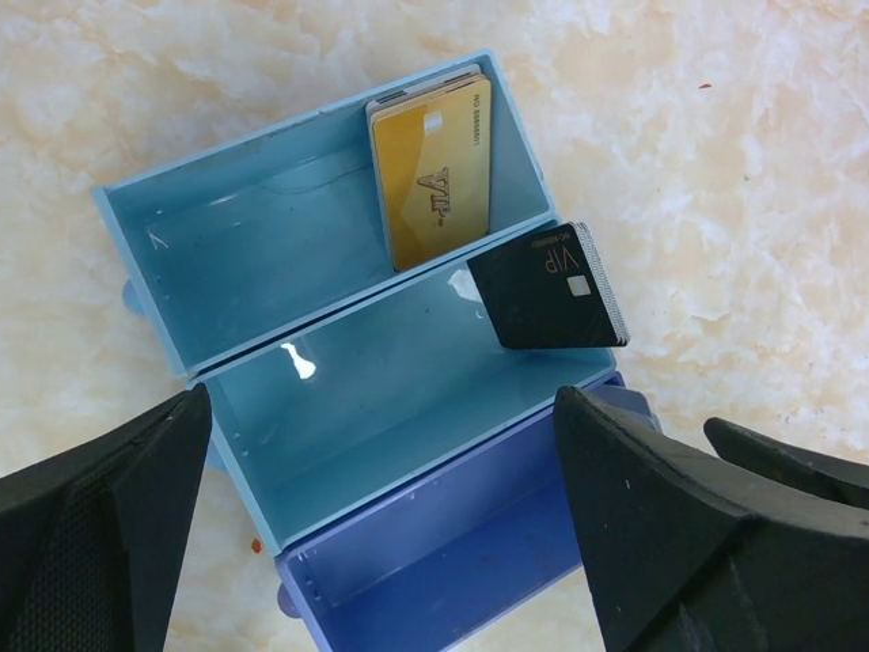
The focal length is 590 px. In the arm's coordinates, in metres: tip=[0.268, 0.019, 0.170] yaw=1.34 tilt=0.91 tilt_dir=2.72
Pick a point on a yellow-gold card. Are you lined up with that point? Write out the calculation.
Yellow-gold card: at (428, 129)
Spot straight below the gripper: (309, 368)
Offset right in the image ~ 0.041 m
Offset up in the image ~ 0.103 m
Image right, in the arm's axes = (cos(yaw), sin(yaw)) = (cos(1.34), sin(1.34)) = (0.229, 0.973)
Image up, in the arm's axes = (-sin(yaw), cos(yaw)) = (-0.973, 0.229)
Move = offset right * image right + offset up * image up = 0.041 * (0.229, 0.973) + 0.103 * (-0.973, 0.229) = (-0.091, 0.063) m
Target = tip + move = (0.268, 0.019) + (-0.091, 0.063) = (0.177, 0.082) m
Distance to move = sqrt((-0.091)**2 + 0.063**2) = 0.111 m
Lined up (within 0.02 m)? 0.111 >= 0.02, so no
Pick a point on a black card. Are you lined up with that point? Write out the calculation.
Black card: at (541, 277)
Spot straight below the gripper: (309, 368)
Offset right in the image ~ 0.097 m
Offset up in the image ~ 0.042 m
Image right, in the arm's axes = (cos(yaw), sin(yaw)) = (cos(1.34), sin(1.34)) = (0.229, 0.973)
Image up, in the arm's axes = (-sin(yaw), cos(yaw)) = (-0.973, 0.229)
Move = offset right * image right + offset up * image up = 0.097 * (0.229, 0.973) + 0.042 * (-0.973, 0.229) = (-0.019, 0.104) m
Target = tip + move = (0.268, 0.019) + (-0.019, 0.104) = (0.249, 0.123) m
Distance to move = sqrt((-0.019)**2 + 0.104**2) = 0.106 m
Lined up (within 0.02 m)? 0.106 >= 0.02, so no
